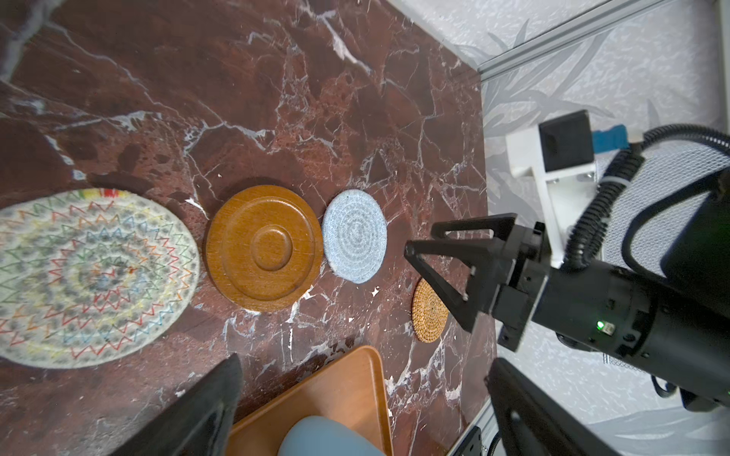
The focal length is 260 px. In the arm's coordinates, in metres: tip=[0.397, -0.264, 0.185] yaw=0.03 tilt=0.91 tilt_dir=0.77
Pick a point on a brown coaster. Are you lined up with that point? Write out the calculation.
Brown coaster: pixel (264, 235)
Spot straight below the gripper: (221, 307)
Offset right in the image ≈ 0.032 m
Offset up in the image ≈ 0.059 m
Image right, in the arm's axes = (cos(yaw), sin(yaw)) = (cos(0.03), sin(0.03)) = (1.000, 0.030)
Image up, in the arm's axes = (-sin(yaw), cos(yaw)) = (-0.030, 1.000)
Move = offset right × image right + offset up × image up = 0.032 × (1.000, 0.030) + 0.059 × (-0.030, 1.000) = (0.030, 0.060) m
New position = tip + move = (0.397, -0.264) + (0.030, 0.060) = (0.427, -0.204) m
Length of the move = √(0.030² + 0.060²) = 0.067 m
Lined up (within 0.02 m)? 0.067 ≥ 0.02, so no
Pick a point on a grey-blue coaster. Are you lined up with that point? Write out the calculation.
Grey-blue coaster: pixel (353, 225)
Spot straight below the gripper: (221, 307)
Offset right in the image ≈ 0.139 m
Offset up in the image ≈ 0.074 m
Image right, in the arm's axes = (cos(yaw), sin(yaw)) = (cos(0.03), sin(0.03)) = (1.000, 0.030)
Image up, in the arm's axes = (-sin(yaw), cos(yaw)) = (-0.030, 1.000)
Move = offset right × image right + offset up × image up = 0.139 × (1.000, 0.030) + 0.074 × (-0.030, 1.000) = (0.137, 0.078) m
New position = tip + move = (0.397, -0.264) + (0.137, 0.078) = (0.534, -0.186) m
Length of the move = √(0.137² + 0.078²) = 0.158 m
Lined up (within 0.02 m)? 0.158 ≥ 0.02, so no
